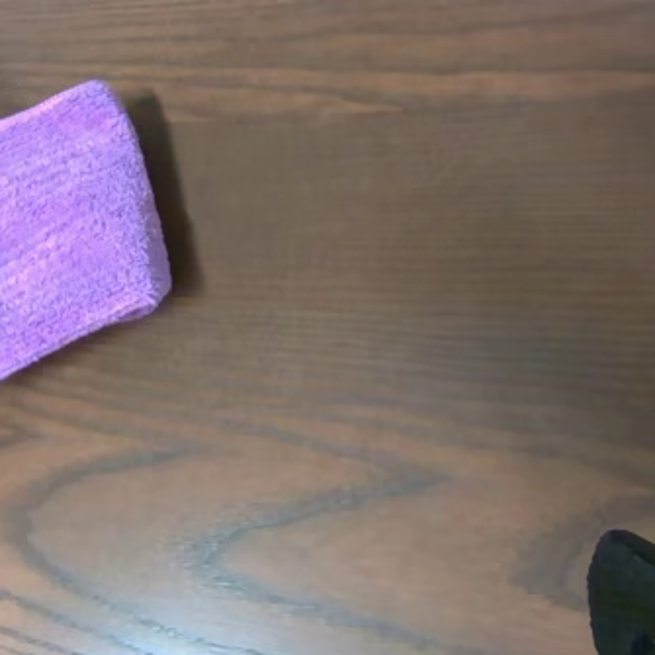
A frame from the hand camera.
What's the approach-axis offset to the cloth seen at <18, 223> from the fingertips, in inches?
Around 9.2 in
Should the end effector go left or right so it's aligned with the cloth seen at <18, 223>?
Left
